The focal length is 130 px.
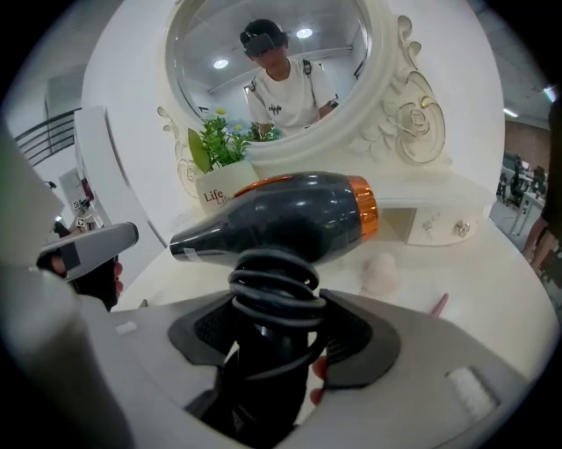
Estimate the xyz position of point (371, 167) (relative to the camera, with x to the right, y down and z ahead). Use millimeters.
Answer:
(173, -110, 214)

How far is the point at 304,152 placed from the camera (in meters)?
0.224

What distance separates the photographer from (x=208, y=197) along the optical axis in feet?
0.700

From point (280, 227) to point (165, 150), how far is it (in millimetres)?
455

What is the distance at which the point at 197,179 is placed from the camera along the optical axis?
206 mm

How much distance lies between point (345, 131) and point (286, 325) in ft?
0.909

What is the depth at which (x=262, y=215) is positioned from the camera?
95 mm

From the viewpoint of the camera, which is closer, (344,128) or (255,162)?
(344,128)

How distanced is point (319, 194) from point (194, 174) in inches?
13.75

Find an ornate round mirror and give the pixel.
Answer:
(281, 69)

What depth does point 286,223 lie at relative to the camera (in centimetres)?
9.3

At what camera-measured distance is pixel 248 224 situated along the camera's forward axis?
9.8 centimetres

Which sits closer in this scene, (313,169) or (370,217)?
(370,217)

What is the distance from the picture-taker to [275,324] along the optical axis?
0.078m

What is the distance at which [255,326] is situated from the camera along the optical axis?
0.082m

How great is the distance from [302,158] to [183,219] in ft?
1.021

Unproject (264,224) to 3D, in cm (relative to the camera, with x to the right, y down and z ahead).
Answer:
(-1.2, 0.0, 9.6)

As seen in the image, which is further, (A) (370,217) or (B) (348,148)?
(B) (348,148)
